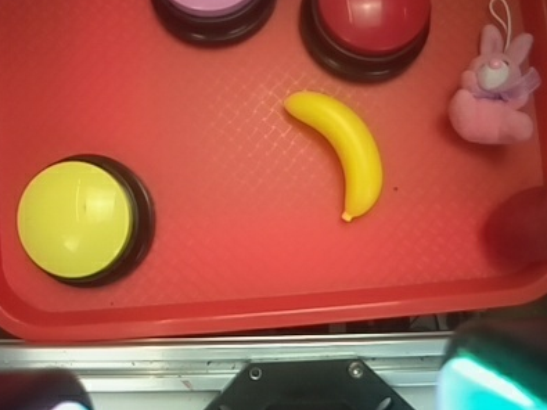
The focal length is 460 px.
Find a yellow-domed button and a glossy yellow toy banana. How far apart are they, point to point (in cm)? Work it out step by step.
Yellow-domed button: at (76, 211), depth ≈ 26.8 cm
Glossy yellow toy banana: at (328, 117), depth ≈ 28.3 cm
Difference in the image plane ≈ 16.2 cm
Depth difference = 28.3 - 26.8 = 1.5 cm
Total distance = √(difference in the image plane² + depth difference²) = √(16.2² + 1.5²) = 16.3 cm
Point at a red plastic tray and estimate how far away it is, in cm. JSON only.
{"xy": [74, 69], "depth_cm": 30.3}
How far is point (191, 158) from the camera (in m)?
0.302
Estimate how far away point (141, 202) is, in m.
0.288
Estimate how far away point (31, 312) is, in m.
0.296
